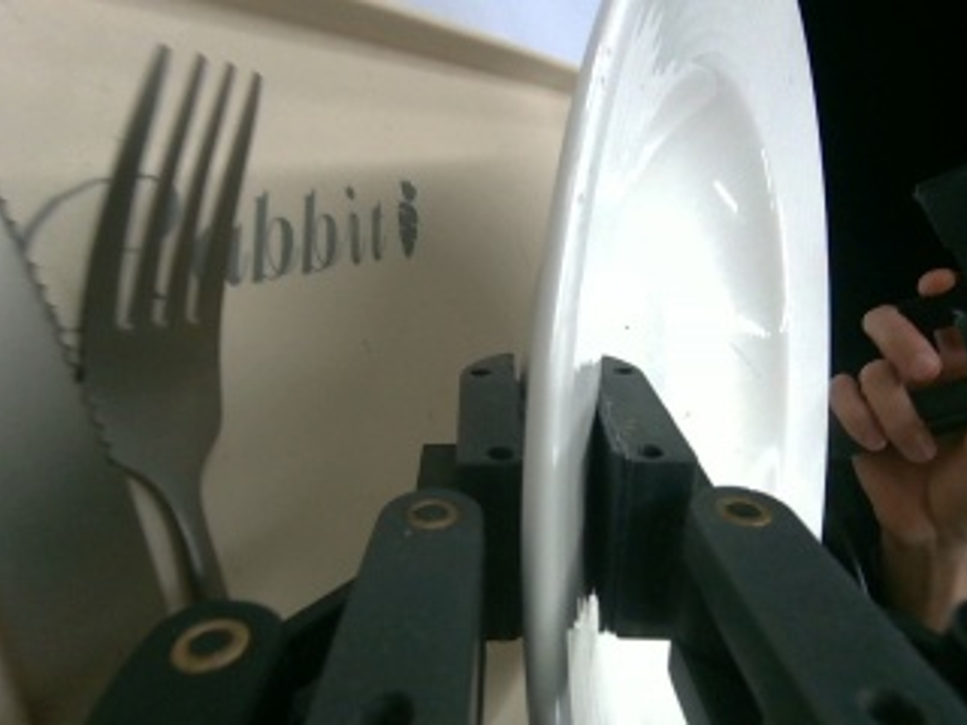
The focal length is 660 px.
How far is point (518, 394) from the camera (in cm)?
9.6
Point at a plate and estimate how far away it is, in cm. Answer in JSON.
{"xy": [681, 285], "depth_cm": 18.1}
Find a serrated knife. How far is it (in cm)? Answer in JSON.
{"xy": [58, 542], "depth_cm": 9.0}
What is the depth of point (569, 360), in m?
0.073
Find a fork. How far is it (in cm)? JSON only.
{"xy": [152, 339], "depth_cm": 10.8}
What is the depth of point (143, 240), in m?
0.108
